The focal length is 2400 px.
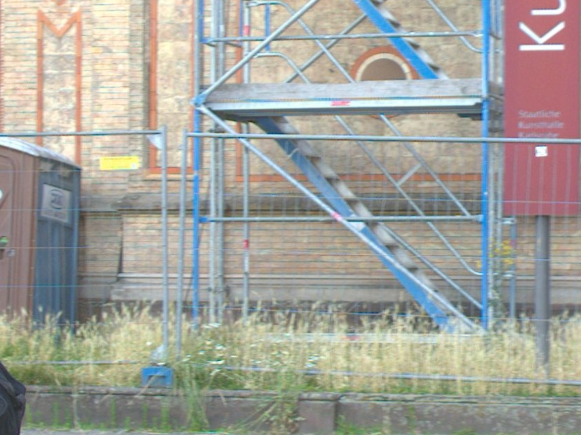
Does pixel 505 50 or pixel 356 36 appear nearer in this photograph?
pixel 505 50

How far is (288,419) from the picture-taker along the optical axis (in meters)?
18.0

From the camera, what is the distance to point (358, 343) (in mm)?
18637

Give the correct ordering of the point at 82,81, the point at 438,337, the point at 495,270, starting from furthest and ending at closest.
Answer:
the point at 82,81 → the point at 495,270 → the point at 438,337

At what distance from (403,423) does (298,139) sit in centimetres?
235

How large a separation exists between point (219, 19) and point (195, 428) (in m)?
5.78

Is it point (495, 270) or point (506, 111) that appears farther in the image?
point (495, 270)

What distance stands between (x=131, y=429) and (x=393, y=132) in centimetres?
524

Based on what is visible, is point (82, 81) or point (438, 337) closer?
point (438, 337)

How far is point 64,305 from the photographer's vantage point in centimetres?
2276

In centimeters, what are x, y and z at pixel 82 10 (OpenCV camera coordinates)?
(-208, -206, 2420)

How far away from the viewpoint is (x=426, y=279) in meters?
21.1

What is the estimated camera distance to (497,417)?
1762 cm

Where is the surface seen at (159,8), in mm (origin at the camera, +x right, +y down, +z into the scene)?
(-1249, -1985, 22980)

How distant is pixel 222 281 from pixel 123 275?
5.07ft

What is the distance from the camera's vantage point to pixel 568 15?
1859 cm

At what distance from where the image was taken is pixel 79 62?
79.5 ft

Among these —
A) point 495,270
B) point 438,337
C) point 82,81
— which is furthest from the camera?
point 82,81

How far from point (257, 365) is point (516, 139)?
14.8 feet

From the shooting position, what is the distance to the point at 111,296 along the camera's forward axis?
23809 mm

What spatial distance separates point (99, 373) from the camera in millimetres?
18721

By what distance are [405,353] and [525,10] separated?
4.14 meters

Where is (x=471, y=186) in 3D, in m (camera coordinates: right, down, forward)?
(1.67, -0.28, 22.23)
